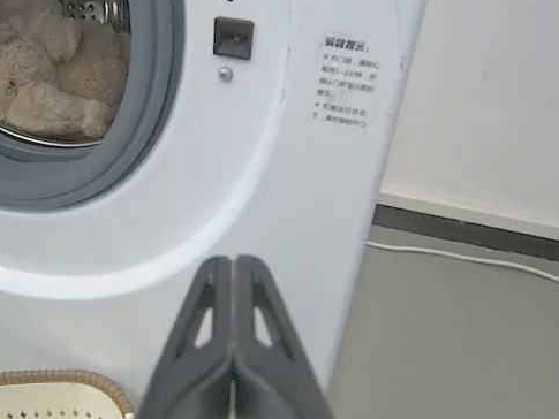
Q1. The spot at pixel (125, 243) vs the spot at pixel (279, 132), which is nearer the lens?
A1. spot at pixel (279, 132)

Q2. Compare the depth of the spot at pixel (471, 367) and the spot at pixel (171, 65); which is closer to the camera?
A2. spot at pixel (171, 65)

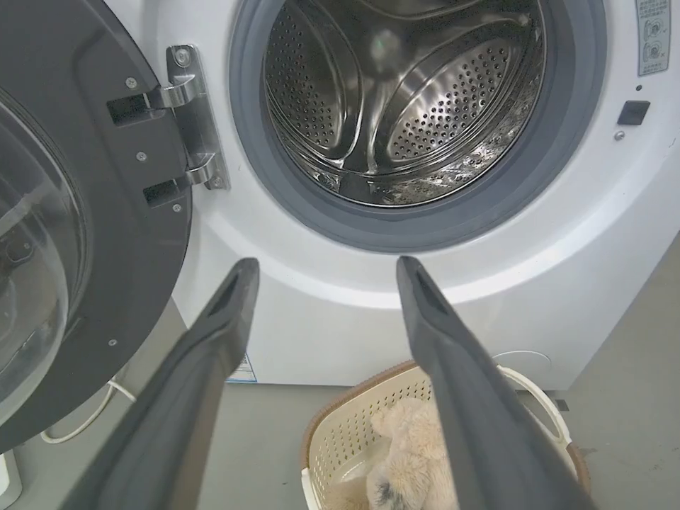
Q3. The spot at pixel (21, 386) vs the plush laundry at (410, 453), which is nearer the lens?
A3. spot at pixel (21, 386)

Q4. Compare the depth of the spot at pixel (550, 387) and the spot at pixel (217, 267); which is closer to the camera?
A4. spot at pixel (217, 267)

